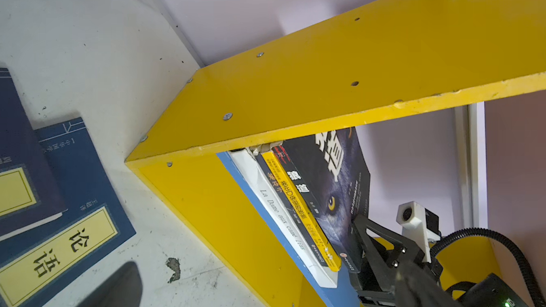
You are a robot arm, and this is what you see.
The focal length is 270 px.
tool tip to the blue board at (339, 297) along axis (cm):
22.6
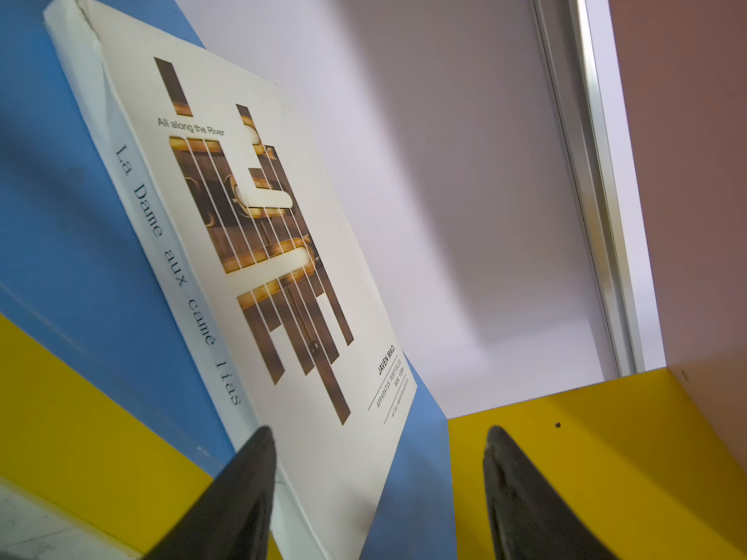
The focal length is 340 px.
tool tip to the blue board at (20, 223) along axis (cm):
4.8
